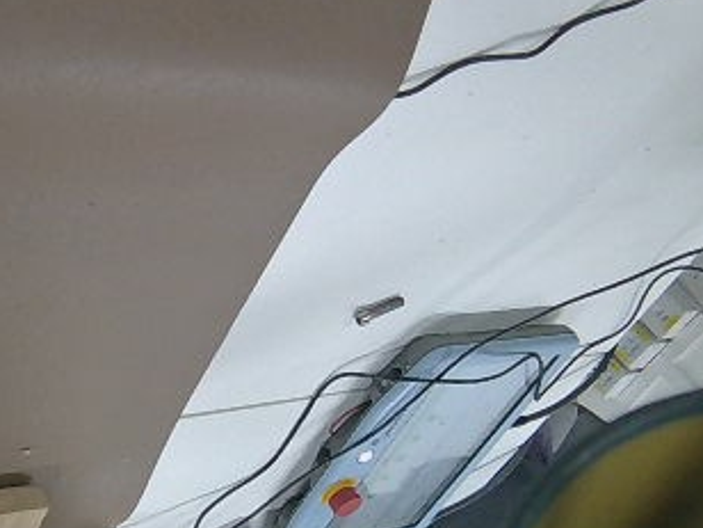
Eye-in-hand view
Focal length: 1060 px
depth of the point at (192, 188)	42.7 centimetres.
the point at (532, 33) distance to camera	67.3 centimetres.
the point at (192, 188)–the point at (284, 469) distance	54.3 centimetres.
the point at (284, 469) distance from viewpoint	92.7 centimetres.
